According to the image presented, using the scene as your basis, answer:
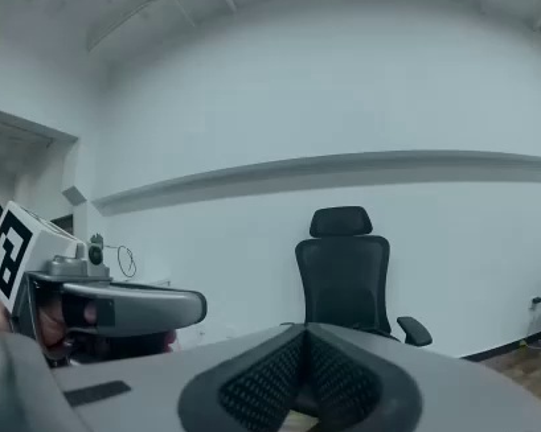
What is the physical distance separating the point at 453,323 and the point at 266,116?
1709 mm

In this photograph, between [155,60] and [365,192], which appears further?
[155,60]

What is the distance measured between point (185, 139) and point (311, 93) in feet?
2.84

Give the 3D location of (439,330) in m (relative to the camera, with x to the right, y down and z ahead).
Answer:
(0.993, 0.717, 0.833)

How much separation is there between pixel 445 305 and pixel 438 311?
53 mm

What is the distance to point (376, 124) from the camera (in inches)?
36.24

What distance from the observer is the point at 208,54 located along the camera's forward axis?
1.33 meters

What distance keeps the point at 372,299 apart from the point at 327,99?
3.703 feet

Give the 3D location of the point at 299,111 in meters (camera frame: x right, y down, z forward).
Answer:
(0.149, -0.600, 1.061)

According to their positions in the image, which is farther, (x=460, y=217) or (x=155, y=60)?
(x=155, y=60)

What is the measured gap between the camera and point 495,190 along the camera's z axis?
0.77 meters

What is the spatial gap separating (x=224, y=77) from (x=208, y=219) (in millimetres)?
989

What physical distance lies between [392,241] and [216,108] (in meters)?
1.37

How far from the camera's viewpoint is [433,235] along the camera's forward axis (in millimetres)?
900

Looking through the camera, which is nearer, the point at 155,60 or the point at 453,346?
the point at 453,346

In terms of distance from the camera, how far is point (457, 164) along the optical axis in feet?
2.85

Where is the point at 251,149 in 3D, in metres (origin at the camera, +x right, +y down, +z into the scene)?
(-0.113, -0.379, 1.135)

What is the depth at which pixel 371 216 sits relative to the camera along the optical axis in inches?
40.42

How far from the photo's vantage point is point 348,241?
3.244ft

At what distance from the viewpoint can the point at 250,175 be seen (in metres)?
1.26

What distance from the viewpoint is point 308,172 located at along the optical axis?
115.1 centimetres
